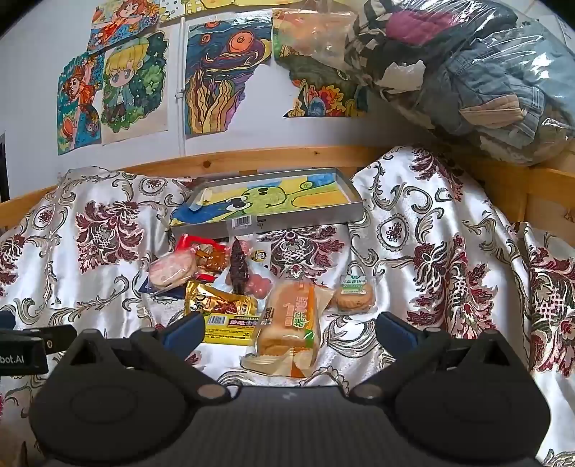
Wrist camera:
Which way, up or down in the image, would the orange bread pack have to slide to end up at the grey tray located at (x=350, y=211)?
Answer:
up
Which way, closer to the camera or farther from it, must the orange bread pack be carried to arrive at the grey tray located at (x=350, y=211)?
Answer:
farther
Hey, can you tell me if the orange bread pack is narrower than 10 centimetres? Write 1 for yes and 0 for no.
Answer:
1
